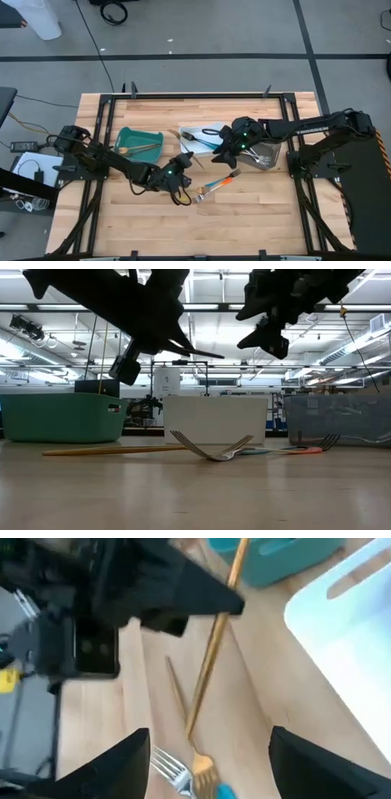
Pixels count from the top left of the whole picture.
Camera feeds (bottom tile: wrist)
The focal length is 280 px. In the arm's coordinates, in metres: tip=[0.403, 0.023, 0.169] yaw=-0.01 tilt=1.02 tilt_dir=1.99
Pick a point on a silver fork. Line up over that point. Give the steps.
Silver fork: pixel (170, 770)
Going straight down, the gripper lands at: (315, 798)
Gap right in the image ~ -0.147 m
Gap up in the image ~ 0.042 m
Image right, in the arm's axes = (cos(yaw), sin(yaw)) = (cos(-0.01), sin(-0.01)) = (1.000, -0.010)
Image up, in the arm's axes = (-sin(yaw), cos(yaw)) = (0.010, 1.000)
Move = gap right * image right + gap up * image up = -0.147 * (1.000, -0.010) + 0.042 * (0.010, 1.000) = (-0.147, 0.043) m
Goal = tip + move = (0.403, 0.023) + (-0.147, 0.043) = (0.256, 0.066) m
Distance to move = sqrt((-0.147)**2 + 0.043**2) = 0.153 m
Lined up before moving (within 0.02 m)? 0.153 >= 0.02, so no
